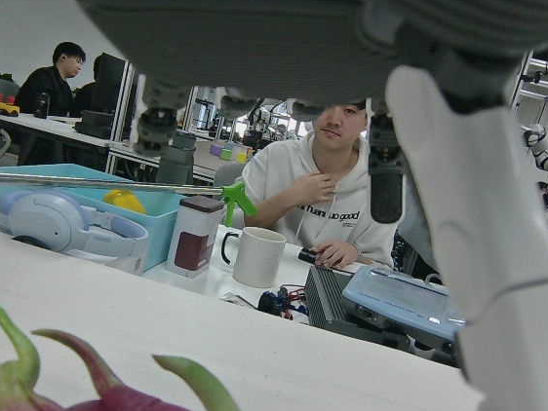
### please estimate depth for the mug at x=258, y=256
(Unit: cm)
79.4cm from the camera.

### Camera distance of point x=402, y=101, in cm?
Roughly 7.3cm from the viewpoint.

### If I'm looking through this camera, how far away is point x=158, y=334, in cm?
That's 39.4cm.

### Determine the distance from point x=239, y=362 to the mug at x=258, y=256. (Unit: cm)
About 41.6cm apart.

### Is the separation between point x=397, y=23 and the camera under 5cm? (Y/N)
N.

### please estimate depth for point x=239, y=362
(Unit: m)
Estimated at 0.380m.

